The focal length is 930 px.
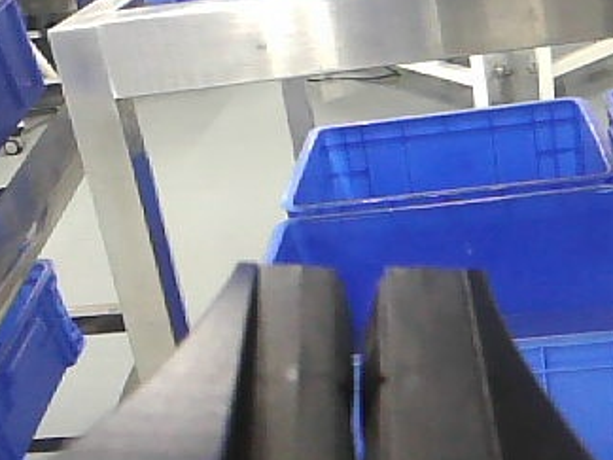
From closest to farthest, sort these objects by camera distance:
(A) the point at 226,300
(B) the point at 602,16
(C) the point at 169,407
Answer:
(C) the point at 169,407, (A) the point at 226,300, (B) the point at 602,16

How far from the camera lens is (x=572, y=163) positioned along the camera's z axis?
54.86 inches

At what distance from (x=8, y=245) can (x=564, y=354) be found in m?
0.609

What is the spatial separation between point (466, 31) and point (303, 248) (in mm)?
528

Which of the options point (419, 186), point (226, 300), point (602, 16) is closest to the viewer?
point (226, 300)

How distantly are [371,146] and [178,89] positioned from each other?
773 millimetres

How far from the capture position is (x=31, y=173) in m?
1.119

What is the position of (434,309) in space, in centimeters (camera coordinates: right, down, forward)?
(1.4, 0.9, 10.3)

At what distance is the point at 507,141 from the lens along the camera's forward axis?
140.0 cm

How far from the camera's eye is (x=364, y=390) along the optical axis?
0.316 feet

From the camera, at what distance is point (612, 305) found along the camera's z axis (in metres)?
1.138

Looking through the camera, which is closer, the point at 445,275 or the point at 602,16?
the point at 445,275

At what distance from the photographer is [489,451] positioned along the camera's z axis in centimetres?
8.2

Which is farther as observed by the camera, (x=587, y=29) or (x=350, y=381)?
(x=587, y=29)

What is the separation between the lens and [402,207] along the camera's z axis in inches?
44.11

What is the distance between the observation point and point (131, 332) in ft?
2.520

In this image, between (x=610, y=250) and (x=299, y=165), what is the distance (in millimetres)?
424

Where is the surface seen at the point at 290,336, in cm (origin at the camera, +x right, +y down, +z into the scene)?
(-0.2, 1.1, 10.2)

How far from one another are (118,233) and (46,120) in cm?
52.1

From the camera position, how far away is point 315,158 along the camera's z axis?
1.362m

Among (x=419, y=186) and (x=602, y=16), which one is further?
(x=419, y=186)

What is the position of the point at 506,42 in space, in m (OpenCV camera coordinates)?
(0.140, -0.131, 0.643)

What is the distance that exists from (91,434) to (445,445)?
0.099ft
